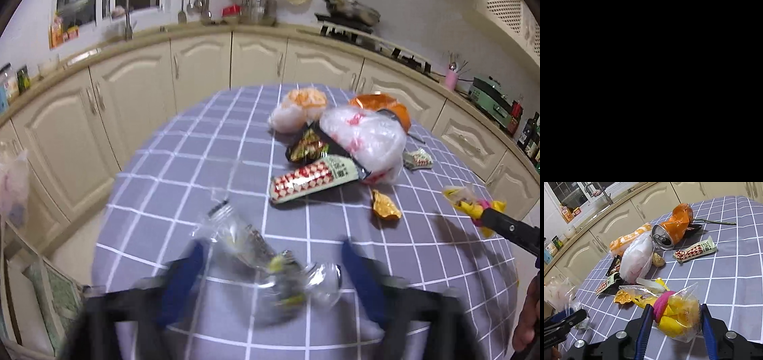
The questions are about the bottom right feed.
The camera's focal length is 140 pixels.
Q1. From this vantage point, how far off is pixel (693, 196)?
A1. 109.6 centimetres

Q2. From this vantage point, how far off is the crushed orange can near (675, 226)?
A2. 23.6 centimetres

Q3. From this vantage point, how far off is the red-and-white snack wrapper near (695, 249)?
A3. 21.6 centimetres

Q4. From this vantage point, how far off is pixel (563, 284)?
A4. 104.4 centimetres

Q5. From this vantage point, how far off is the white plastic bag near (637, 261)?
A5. 22.9 centimetres

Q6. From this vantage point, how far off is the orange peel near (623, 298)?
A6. 22.5 centimetres

